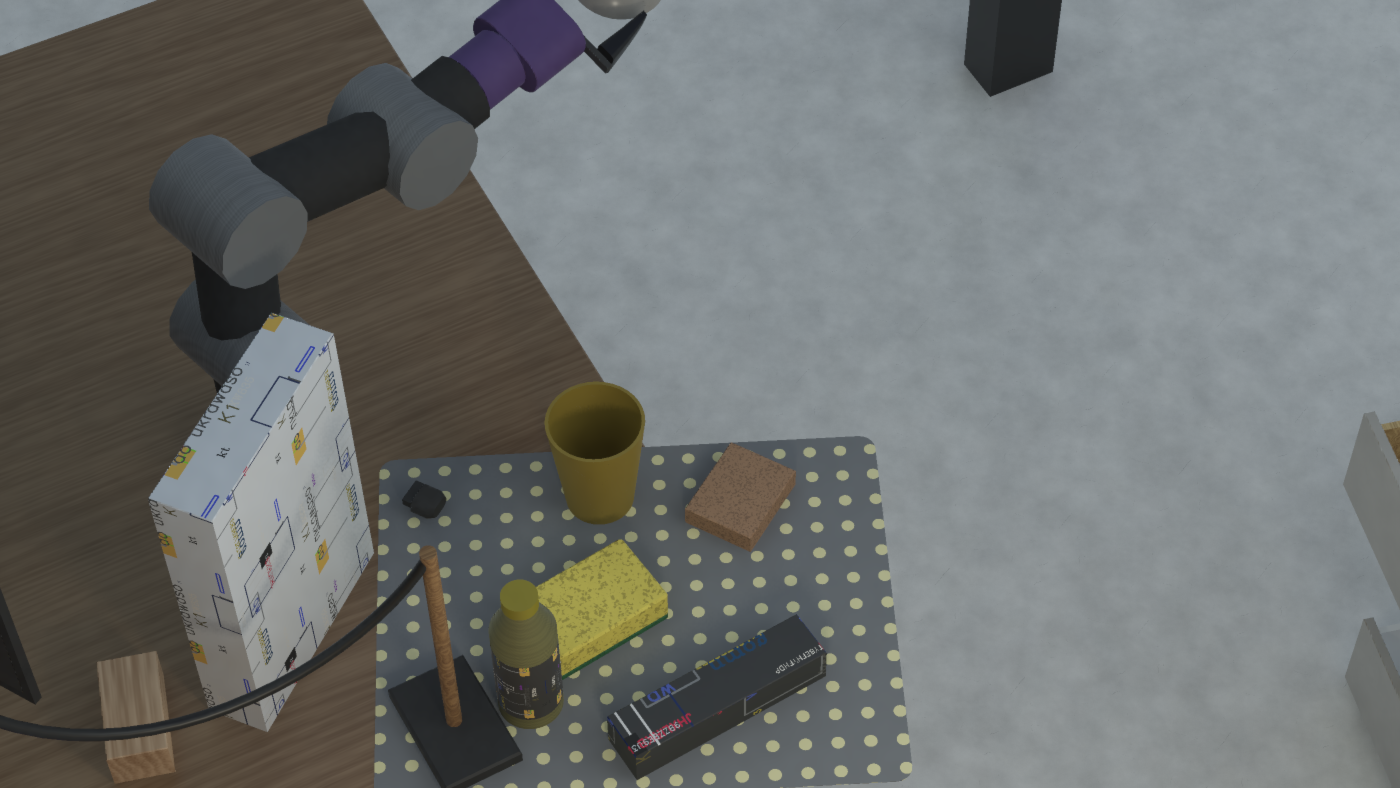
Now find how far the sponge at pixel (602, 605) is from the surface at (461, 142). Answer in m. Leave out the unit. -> 0.4
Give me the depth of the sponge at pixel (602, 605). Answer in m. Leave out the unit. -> 2.3
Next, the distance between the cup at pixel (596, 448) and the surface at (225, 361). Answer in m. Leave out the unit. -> 0.3
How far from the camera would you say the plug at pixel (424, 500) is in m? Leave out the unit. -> 2.4
